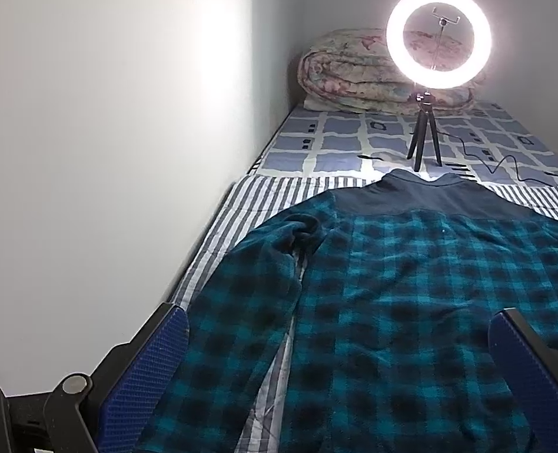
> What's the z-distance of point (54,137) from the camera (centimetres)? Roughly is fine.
29 centimeters
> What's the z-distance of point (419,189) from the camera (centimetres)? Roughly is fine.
70 centimeters
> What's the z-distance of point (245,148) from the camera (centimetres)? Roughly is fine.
89 centimeters
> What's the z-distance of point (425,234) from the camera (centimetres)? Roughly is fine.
58 centimeters
